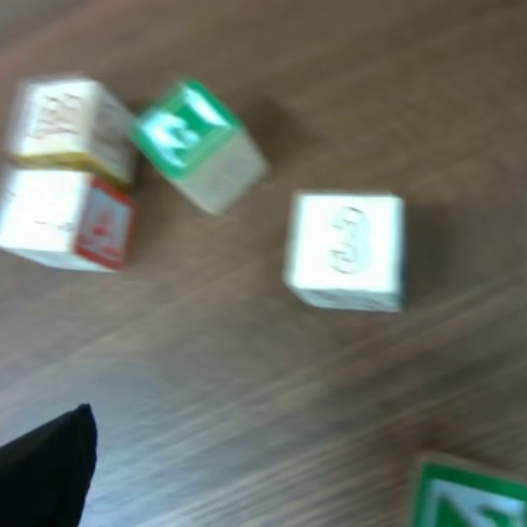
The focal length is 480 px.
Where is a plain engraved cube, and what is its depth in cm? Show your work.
Location: (346, 246)
Edges: (288, 249), (403, 253)
Span in pixels = √((403 - 288)² + (253 - 249)²) = 115 px
Actual span ≈ 3.6 cm
Distance from the camera = focal length · actual span / span in pixels = 480 · 3.6 / 115 = 15.0 cm
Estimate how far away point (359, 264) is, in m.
0.141
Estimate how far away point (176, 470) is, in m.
0.163
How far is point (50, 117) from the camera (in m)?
0.182
